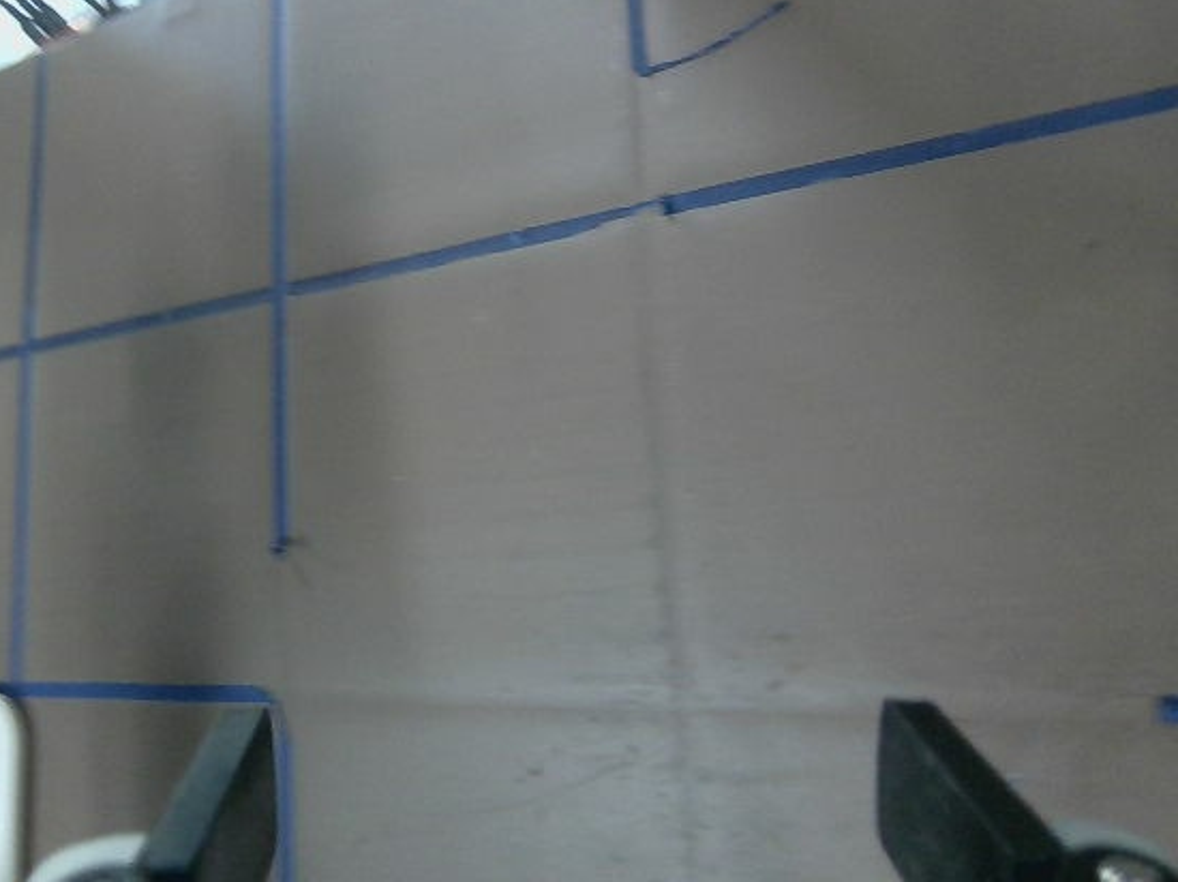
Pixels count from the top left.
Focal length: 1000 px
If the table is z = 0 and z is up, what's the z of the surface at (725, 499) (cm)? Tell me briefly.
It's 0.0 cm up.
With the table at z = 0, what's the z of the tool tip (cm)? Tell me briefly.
The tips are 31.0 cm up.
